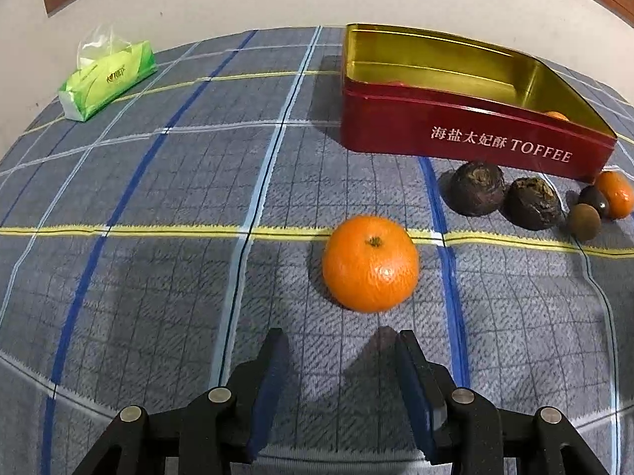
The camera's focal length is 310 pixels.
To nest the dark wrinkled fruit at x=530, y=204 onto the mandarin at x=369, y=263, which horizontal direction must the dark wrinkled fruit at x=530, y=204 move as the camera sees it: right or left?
Left

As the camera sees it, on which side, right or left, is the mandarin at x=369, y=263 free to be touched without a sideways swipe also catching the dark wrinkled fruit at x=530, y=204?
Left

